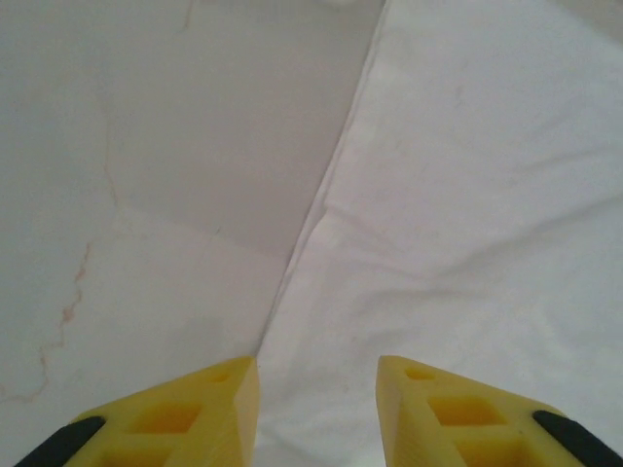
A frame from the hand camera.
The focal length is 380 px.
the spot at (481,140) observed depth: 32.5 centimeters
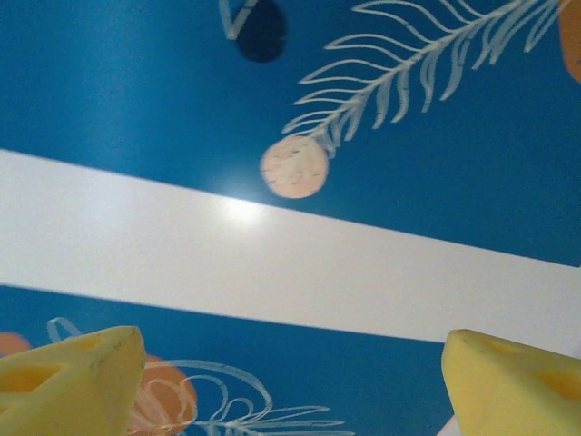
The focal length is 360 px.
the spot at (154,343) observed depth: 34.7 centimeters
